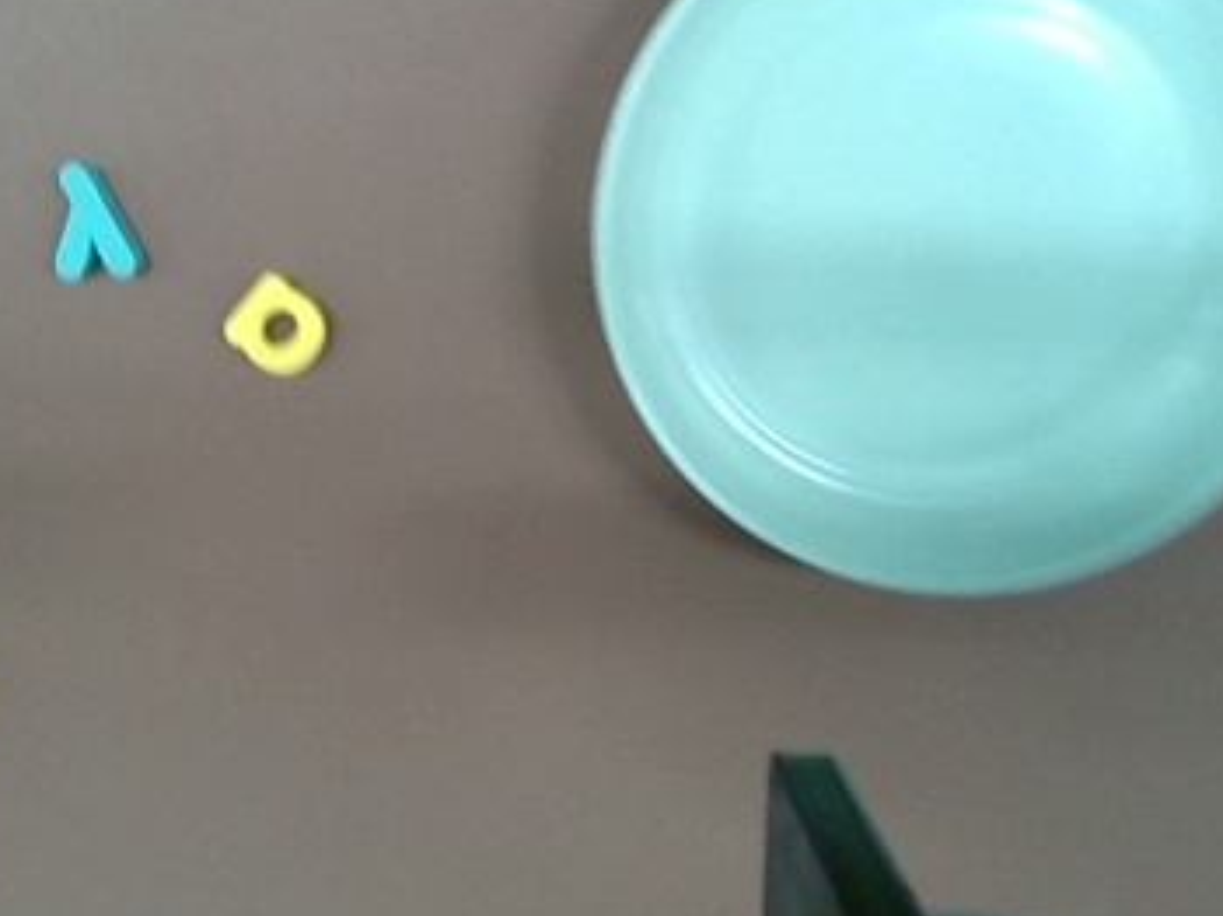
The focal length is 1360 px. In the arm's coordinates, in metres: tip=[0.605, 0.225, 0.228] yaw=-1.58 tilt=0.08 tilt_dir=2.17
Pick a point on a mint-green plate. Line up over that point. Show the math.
Mint-green plate: at (987, 190)
Spot straight below the gripper: (476, 368)
Error right in the image: about 0.142 m
Error up in the image: about 0.051 m
Image right, in the arm's axes = (cos(yaw), sin(yaw)) = (cos(-1.58), sin(-1.58)) = (-0.009, -1.000)
Image up, in the arm's axes = (-sin(yaw), cos(yaw)) = (1.000, -0.009)
Move = error right * image right + error up * image up = 0.142 * (-0.009, -1.000) + 0.051 * (1.000, -0.009) = (0.050, -0.142) m
Goal = tip + move = (0.605, 0.225) + (0.050, -0.142) = (0.655, 0.083) m
Distance to move = sqrt(0.050^2 + (-0.142)^2) = 0.151 m
Lined up before moving (within 0.02 m)? 0.151 >= 0.02, so no
